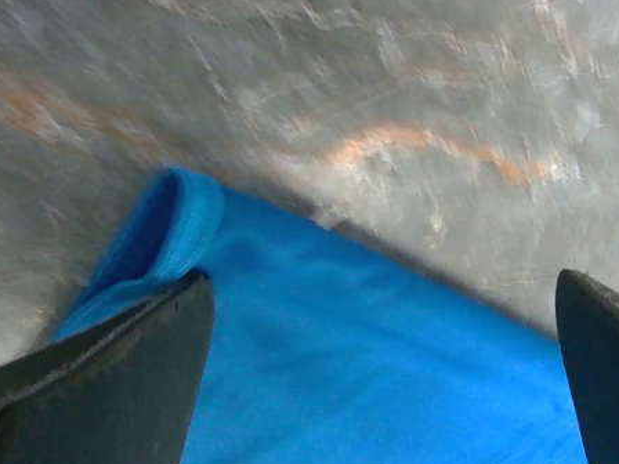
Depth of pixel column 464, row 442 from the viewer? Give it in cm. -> Roughly 25.4 cm
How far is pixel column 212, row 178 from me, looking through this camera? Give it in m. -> Roughly 0.142 m
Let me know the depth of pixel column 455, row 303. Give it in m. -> Roughly 0.201 m
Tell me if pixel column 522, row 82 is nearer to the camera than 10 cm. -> No
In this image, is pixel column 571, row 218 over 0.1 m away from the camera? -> Yes
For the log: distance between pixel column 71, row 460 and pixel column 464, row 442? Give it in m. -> Roughly 0.202 m
